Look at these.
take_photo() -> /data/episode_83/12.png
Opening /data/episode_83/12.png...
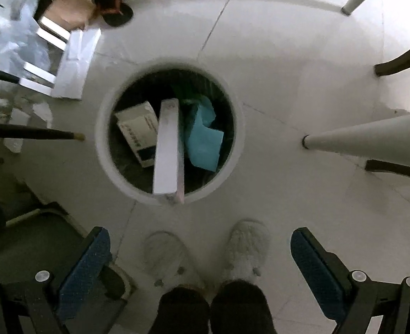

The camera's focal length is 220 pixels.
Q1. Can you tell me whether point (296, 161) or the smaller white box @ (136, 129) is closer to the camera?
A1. smaller white box @ (136, 129)

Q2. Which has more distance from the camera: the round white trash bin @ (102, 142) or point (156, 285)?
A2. point (156, 285)

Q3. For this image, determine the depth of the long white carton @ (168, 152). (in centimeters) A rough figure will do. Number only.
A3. 34

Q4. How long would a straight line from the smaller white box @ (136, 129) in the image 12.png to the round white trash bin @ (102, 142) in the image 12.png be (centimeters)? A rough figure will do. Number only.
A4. 7

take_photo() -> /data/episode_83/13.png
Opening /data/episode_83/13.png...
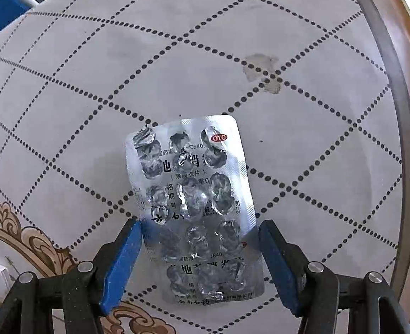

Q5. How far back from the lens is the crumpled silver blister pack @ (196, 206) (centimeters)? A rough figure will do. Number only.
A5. 12

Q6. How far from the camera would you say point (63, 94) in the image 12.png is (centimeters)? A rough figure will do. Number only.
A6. 60

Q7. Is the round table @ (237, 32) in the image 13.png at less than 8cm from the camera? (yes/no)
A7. no

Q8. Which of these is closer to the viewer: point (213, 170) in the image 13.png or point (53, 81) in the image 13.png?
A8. point (213, 170) in the image 13.png

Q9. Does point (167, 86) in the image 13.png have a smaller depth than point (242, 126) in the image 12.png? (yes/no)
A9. yes

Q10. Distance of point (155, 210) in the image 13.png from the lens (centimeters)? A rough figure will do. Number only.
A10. 12

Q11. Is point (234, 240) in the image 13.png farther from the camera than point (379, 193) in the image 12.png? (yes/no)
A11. no

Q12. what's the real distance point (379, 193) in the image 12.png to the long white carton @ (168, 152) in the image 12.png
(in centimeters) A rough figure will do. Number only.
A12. 71

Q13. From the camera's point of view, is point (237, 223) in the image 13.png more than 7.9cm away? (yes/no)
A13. yes

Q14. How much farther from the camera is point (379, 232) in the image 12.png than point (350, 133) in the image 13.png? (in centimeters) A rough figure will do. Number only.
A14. 45

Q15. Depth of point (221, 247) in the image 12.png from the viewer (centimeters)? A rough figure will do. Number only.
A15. 61

